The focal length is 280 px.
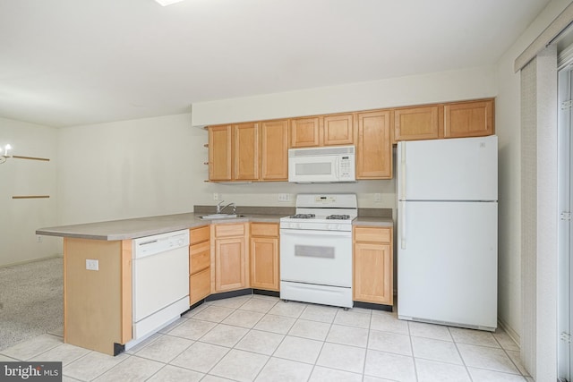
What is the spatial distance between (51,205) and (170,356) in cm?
481

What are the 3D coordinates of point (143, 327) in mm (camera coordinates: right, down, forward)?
(-1162, 1114, 2309)

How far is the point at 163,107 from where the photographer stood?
13.4 feet

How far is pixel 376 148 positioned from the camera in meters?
3.16

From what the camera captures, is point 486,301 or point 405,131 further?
point 405,131

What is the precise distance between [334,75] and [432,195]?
1.56 metres

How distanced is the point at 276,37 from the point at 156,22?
87 centimetres

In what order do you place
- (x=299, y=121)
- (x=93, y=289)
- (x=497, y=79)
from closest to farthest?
(x=93, y=289), (x=497, y=79), (x=299, y=121)

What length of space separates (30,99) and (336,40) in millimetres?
4018

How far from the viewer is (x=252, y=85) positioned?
3.26 m

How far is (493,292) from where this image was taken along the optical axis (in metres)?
2.47

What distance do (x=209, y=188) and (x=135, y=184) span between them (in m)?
1.44

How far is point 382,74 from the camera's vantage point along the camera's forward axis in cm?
296

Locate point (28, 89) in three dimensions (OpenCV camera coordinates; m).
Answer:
(-3.05, -1.20, 3.36)

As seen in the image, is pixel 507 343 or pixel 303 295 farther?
pixel 303 295

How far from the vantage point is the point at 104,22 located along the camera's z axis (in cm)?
202

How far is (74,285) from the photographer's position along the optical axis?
231 cm

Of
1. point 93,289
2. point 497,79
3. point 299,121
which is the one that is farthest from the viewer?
point 299,121

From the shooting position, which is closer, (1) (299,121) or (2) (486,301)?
(2) (486,301)

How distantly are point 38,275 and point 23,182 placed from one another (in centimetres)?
176

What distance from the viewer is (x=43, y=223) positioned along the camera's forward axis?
517 centimetres

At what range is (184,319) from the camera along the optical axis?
2793 mm

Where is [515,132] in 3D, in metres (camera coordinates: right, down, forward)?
(1.93, -0.49, 2.40)
